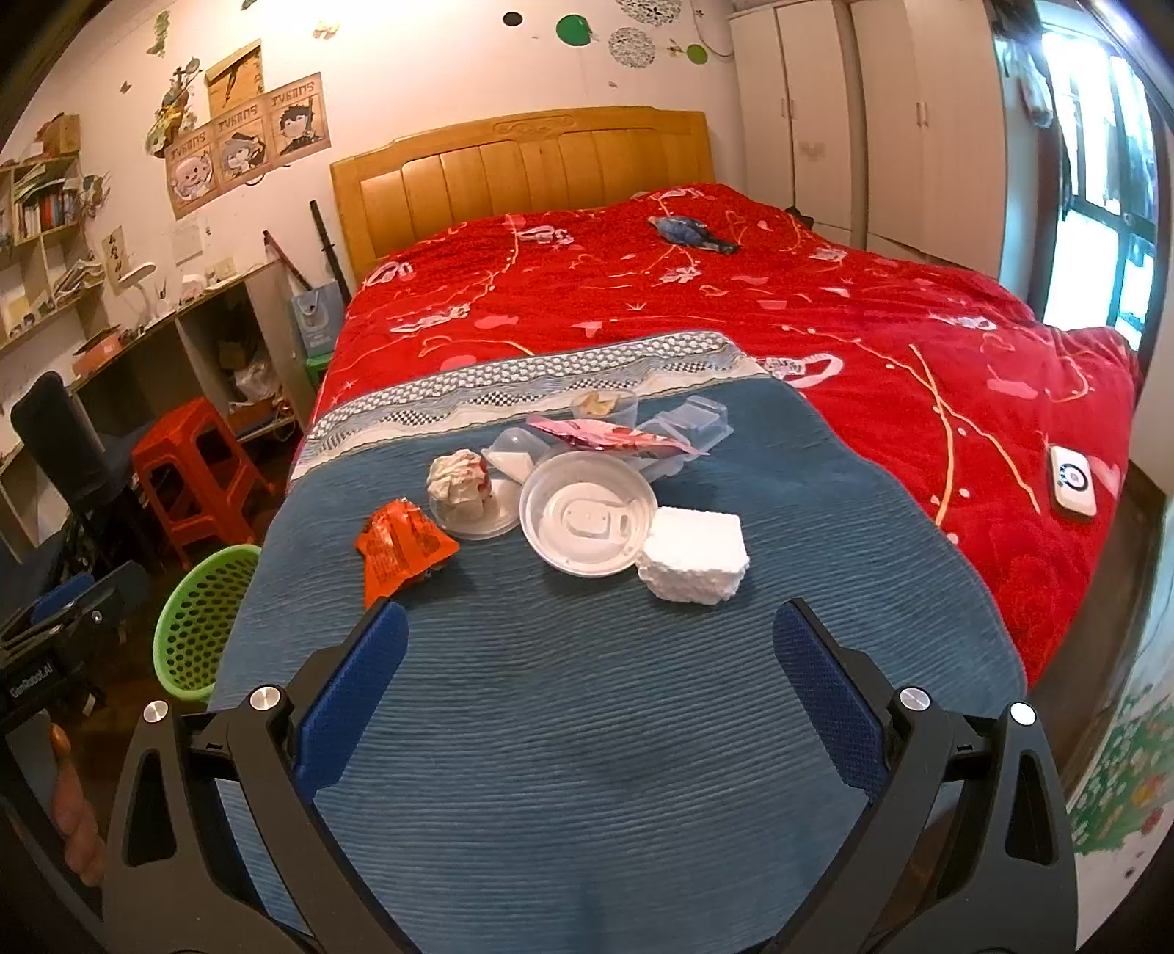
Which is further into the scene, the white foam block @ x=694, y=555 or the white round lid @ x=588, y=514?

The white round lid is the farther one.

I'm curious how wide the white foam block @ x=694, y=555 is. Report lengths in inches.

I'd estimate 2.5 in.

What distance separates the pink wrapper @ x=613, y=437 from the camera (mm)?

It's about 348 mm away.

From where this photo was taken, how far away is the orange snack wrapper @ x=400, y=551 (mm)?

Approximately 312 mm.

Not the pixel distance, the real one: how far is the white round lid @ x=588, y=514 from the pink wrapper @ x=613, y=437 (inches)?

Looks like 2.7 in.

